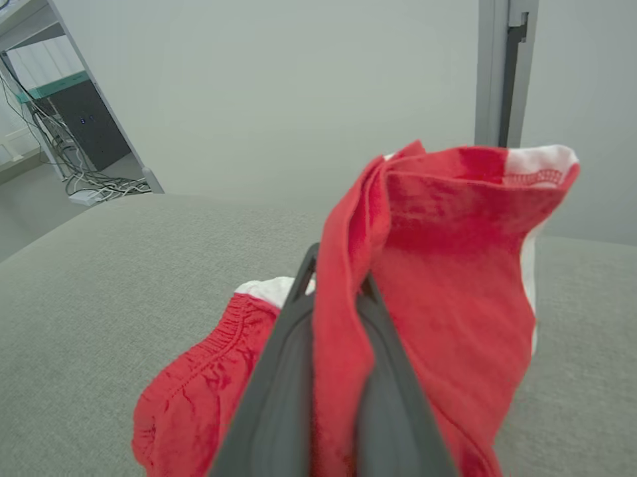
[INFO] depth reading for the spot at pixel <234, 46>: 24.6 inches
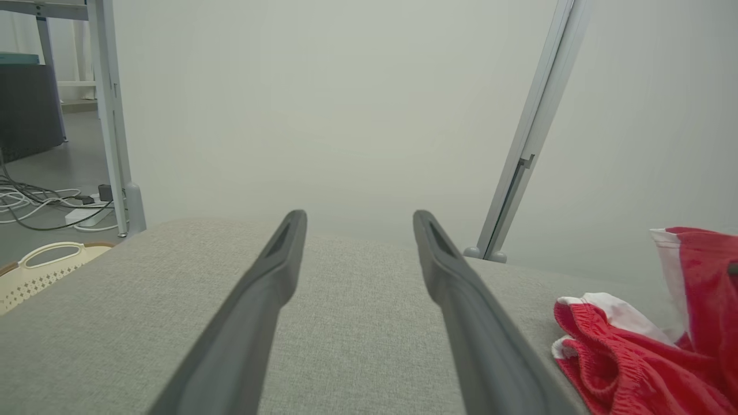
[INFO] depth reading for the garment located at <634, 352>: 8.9 inches
